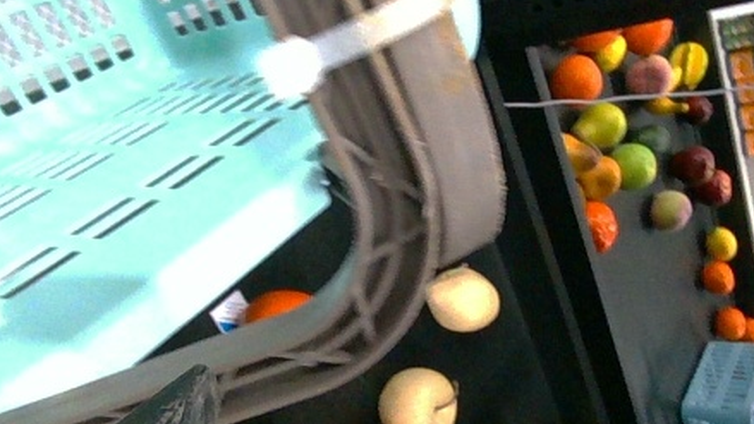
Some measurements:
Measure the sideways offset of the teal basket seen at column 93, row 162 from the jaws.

That's 149 mm left.

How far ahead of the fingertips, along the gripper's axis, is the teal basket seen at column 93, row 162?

Around 191 mm to go.

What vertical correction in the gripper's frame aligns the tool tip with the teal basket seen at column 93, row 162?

Go 42 mm down.

